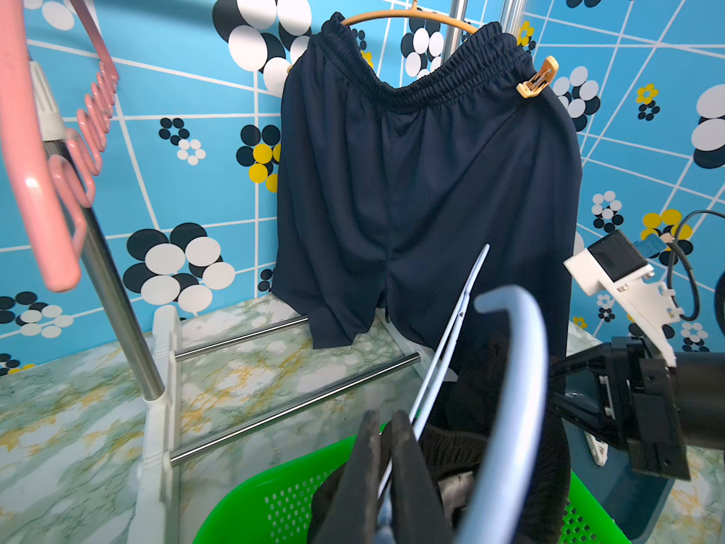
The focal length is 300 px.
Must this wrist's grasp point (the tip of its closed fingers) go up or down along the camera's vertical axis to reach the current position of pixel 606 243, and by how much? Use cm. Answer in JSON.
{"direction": "up", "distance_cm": 6.6}

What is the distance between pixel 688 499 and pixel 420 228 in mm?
506

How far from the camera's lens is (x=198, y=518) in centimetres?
37.7

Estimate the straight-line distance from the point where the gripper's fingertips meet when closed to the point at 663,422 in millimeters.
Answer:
198

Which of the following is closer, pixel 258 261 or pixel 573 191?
pixel 573 191

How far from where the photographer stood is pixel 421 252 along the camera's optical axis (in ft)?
1.391

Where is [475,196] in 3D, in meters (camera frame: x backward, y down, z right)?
(-0.347, -0.083, 0.134)

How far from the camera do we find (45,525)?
364 mm

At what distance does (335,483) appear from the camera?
0.885ft

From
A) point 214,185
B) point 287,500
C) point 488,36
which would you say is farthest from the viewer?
point 214,185

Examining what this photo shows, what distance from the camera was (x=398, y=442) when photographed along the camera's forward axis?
0.080 metres

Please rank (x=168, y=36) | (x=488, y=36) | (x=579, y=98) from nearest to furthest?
(x=488, y=36)
(x=168, y=36)
(x=579, y=98)

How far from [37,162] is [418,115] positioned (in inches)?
12.80

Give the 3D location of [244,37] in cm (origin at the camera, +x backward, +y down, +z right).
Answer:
(-45.1, -33.0, -17.6)

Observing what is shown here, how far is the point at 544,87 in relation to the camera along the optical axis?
268 mm

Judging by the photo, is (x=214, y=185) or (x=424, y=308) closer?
(x=424, y=308)

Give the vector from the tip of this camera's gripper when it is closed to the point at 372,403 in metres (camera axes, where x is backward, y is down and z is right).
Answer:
(-0.402, 0.151, 0.013)

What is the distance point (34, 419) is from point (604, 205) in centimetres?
102.8

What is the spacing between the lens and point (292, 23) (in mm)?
473

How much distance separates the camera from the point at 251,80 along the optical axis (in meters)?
0.482

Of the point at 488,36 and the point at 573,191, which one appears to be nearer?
the point at 488,36

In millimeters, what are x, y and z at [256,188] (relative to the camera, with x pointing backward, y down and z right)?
(-567, -146, -193)

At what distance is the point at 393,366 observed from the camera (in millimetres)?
528

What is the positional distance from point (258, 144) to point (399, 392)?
18.38 inches

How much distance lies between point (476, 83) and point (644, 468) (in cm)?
32.2

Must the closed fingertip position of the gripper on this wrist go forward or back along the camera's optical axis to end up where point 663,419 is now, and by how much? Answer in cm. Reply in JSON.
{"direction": "forward", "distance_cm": 8.0}

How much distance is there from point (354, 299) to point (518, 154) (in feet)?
1.126
